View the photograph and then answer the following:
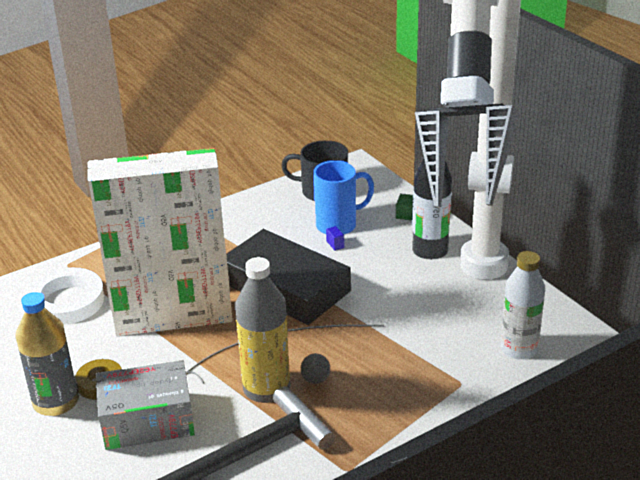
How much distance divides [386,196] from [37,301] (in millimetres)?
727

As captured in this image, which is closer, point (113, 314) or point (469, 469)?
point (469, 469)

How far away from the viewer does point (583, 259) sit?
1817mm

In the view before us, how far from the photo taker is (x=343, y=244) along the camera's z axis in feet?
5.833

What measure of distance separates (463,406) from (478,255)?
0.309 meters

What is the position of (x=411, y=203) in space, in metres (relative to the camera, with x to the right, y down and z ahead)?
(0.157, -0.062, 1.837)

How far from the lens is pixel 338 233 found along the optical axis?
5.809ft

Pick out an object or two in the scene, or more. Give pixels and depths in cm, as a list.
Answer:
- bottle (262, 334): 141.5 cm

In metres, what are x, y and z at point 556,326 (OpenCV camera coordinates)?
(0.353, 0.129, 1.604)

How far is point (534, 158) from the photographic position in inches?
72.38

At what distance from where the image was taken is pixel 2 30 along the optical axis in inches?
166.11

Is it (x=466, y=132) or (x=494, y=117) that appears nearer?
(x=494, y=117)

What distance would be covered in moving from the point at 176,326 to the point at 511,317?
1.634 feet

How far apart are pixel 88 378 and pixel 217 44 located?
116.11 inches

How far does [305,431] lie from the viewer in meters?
1.417

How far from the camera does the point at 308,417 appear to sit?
55.98 inches

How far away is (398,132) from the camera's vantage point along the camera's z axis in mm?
3661

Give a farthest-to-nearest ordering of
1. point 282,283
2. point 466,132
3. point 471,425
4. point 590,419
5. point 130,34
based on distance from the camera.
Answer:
point 130,34
point 466,132
point 282,283
point 590,419
point 471,425
